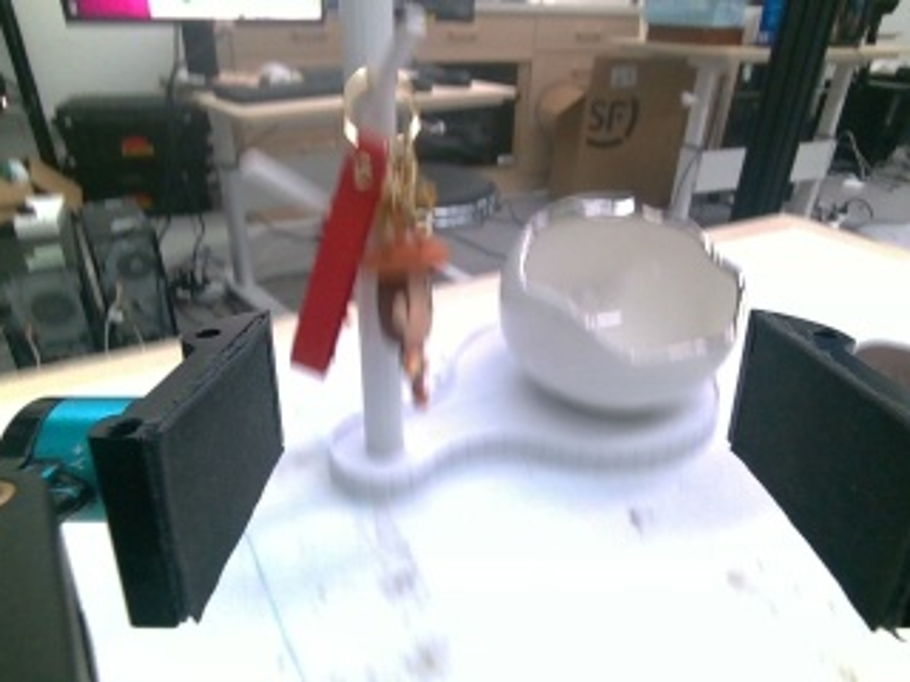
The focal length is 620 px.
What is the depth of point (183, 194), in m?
2.533
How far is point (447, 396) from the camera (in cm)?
36.8
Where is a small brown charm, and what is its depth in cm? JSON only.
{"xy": [410, 285], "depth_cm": 24.5}
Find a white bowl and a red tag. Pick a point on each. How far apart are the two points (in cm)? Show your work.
White bowl: pixel (624, 302), depth ≈ 40.3 cm
Red tag: pixel (336, 257), depth ≈ 24.8 cm
Gap across the image ≈ 15.8 cm
Depth gap = 40.3 - 24.8 = 15.5 cm
Total distance = √(gap across the image² + depth gap²) = √(15.8² + 15.5²) = 22.1 cm
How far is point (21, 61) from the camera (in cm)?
224.2
